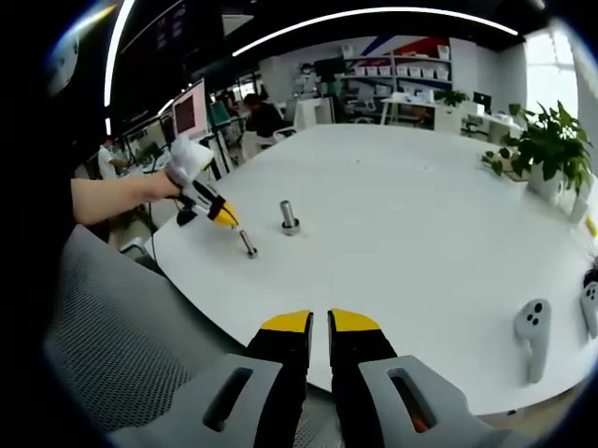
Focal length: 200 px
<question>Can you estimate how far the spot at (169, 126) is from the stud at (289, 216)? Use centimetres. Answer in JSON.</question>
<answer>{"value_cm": 576.3}</answer>
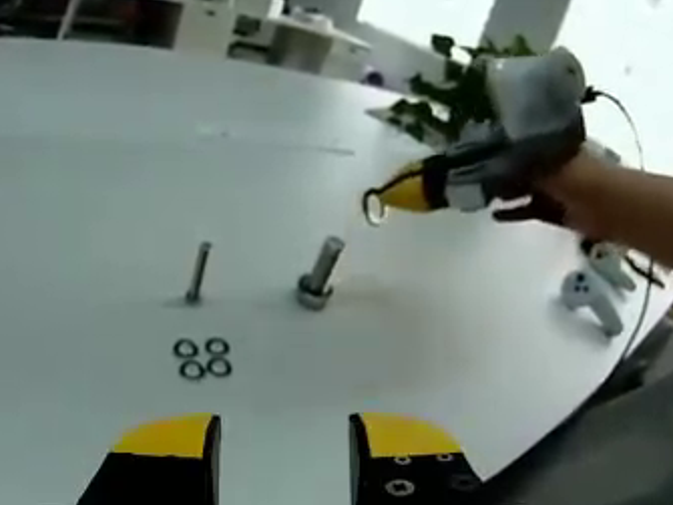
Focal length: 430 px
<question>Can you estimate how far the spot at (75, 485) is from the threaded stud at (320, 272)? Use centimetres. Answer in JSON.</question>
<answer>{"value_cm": 26.6}</answer>
